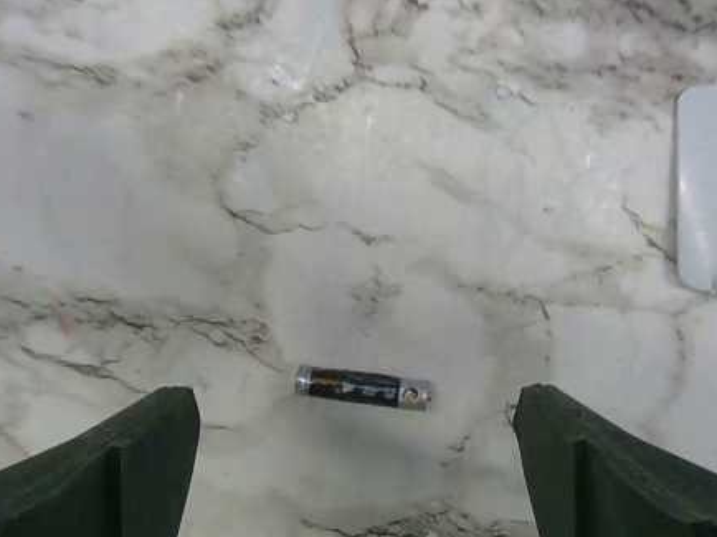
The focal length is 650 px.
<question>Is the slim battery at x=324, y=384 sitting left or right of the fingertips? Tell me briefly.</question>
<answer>In this image, the slim battery at x=324, y=384 sits on the gripper's left.</answer>
